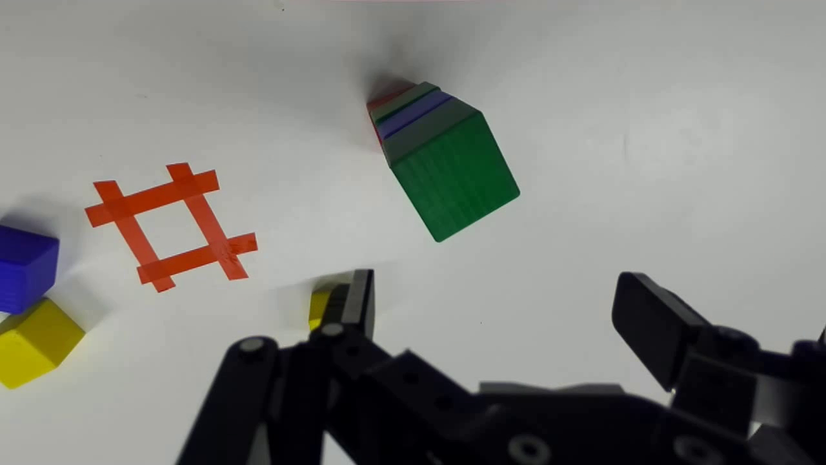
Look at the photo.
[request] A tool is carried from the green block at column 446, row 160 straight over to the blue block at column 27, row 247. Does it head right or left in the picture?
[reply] left
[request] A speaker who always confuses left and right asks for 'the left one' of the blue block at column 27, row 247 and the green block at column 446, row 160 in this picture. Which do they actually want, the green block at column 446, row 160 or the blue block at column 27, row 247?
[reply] the green block
